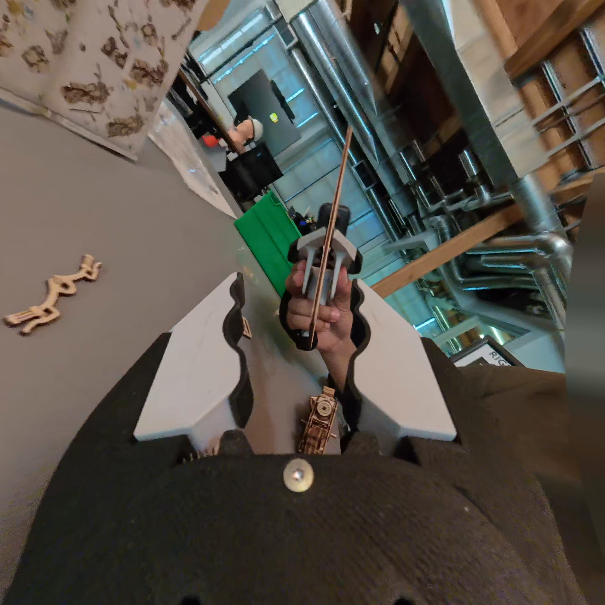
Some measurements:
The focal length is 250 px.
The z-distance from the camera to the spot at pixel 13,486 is 8cm.
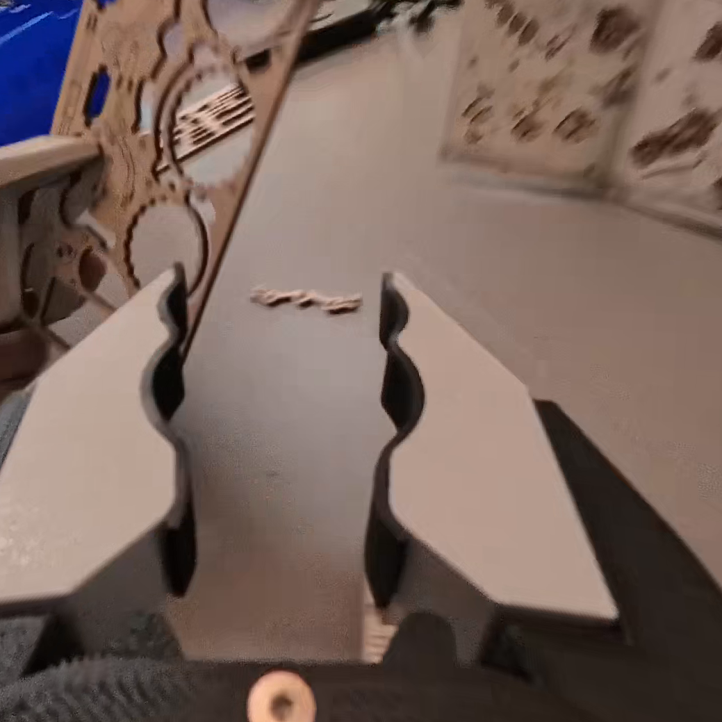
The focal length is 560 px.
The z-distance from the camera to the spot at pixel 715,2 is 22cm.
